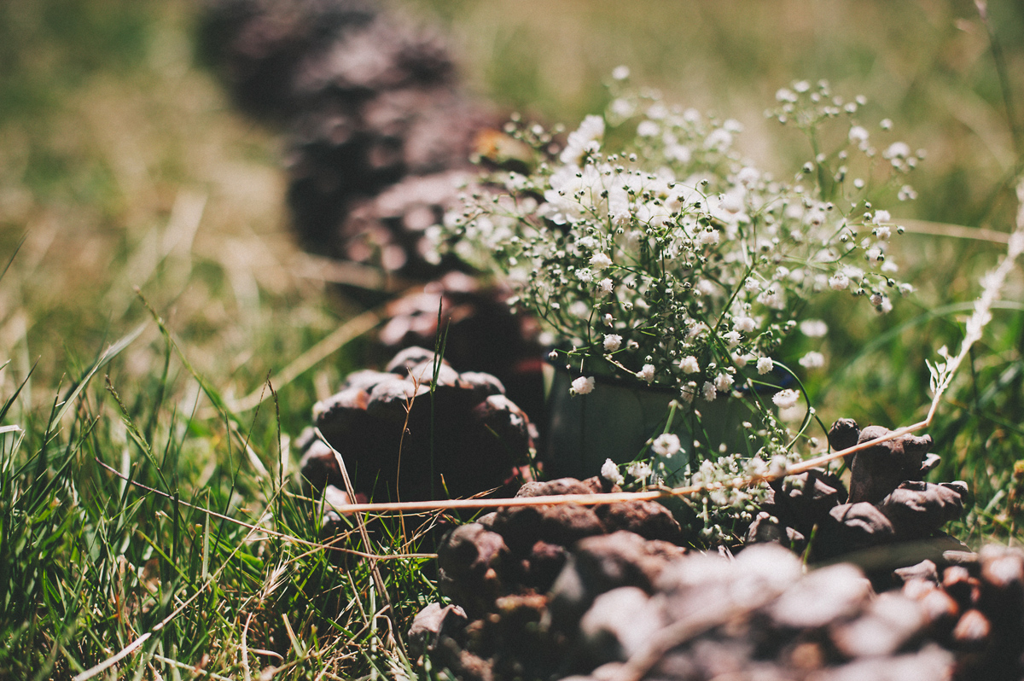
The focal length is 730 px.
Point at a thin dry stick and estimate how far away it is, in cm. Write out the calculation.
Location: (267, 529)
Endpoints: (98, 462), (433, 557)
Apparent span = √((433 − 98)² + (557 − 462)²) = 348 px
Real span ≈ 11.4 cm
Depth = focal length × real span / apparent span = 730 × 11.4 / 348 = 23.9 cm
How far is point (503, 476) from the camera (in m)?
0.28
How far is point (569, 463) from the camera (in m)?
0.28
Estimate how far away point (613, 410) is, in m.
0.27
